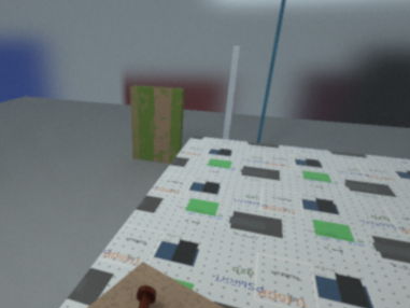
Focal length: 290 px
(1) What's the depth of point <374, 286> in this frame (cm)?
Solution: That's 29.6 centimetres.
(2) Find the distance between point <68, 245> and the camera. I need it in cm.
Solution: Close to 156.6 centimetres.
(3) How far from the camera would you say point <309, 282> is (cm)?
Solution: Somewhere near 28.9 centimetres.
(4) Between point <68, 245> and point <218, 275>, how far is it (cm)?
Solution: About 158.1 centimetres, straight-line.
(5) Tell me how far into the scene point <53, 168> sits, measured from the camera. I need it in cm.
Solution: The depth is 249.7 centimetres.
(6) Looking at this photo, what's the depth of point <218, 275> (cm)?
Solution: 28.1 centimetres.
